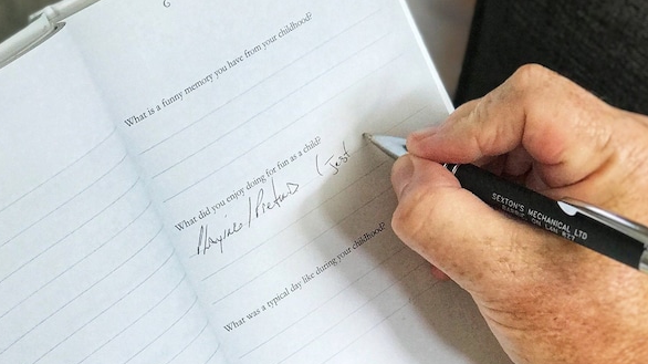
> Length of the pen grip at pixel (549, 215)?
A: 12.1 inches
B: 2.8 inches
C: 5.8 inches
B
> How wide is the pen grip at pixel (549, 215) from the gripper's point of view? [inches]
0.4 inches
> What distance separates the pen clip at pixel (624, 227) from the pen grip at pixel (549, 215)? [inches]
1.0 inches
